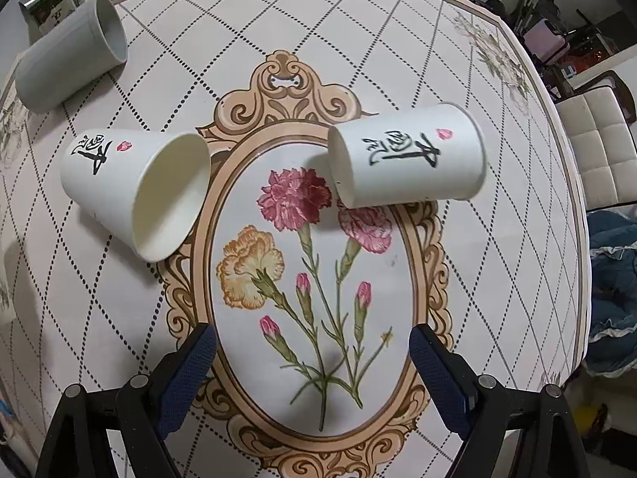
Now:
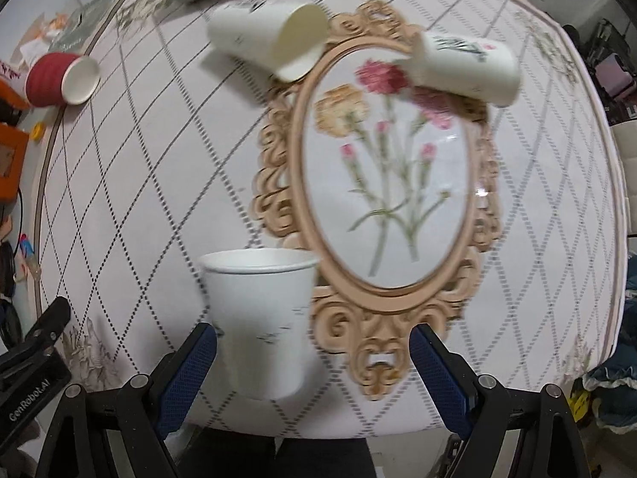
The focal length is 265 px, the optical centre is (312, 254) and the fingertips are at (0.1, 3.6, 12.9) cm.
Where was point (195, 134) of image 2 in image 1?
[103, 320]
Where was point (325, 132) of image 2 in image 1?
[236, 305]
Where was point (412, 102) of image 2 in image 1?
[338, 228]
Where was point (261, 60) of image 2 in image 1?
[124, 238]
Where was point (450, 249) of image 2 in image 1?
[399, 382]
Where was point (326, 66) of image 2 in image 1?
[219, 199]
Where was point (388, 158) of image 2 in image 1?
[315, 321]
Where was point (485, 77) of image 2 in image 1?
[439, 184]
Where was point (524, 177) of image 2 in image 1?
[481, 265]
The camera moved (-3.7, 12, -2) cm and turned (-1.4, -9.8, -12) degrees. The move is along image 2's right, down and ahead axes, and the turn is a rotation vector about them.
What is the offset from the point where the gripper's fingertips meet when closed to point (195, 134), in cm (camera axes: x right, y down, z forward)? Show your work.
Same point in image 1: (103, 320)
Lens distortion: too large to triangulate
Depth ≈ 19.4 cm
Right of the camera ≈ -10.0 cm
Down from the camera ≈ -10.4 cm
Offset = (right, down, depth) - fingertips = (-10.0, -10.4, 19.4) - (0.1, 3.6, 12.9) = (-10.1, -14.0, 6.5) cm
Between the fingers? no
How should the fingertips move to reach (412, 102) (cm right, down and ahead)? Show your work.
Same point in image 1: (338, 228)
Lens distortion: too large to triangulate
Depth ≈ 19.5 cm
Right of the camera ≈ 9.0 cm
Down from the camera ≈ -13.6 cm
Offset = (right, down, depth) - fingertips = (9.0, -13.6, 19.5) - (0.1, 3.6, 12.9) = (8.9, -17.2, 6.6) cm
Between the fingers? no
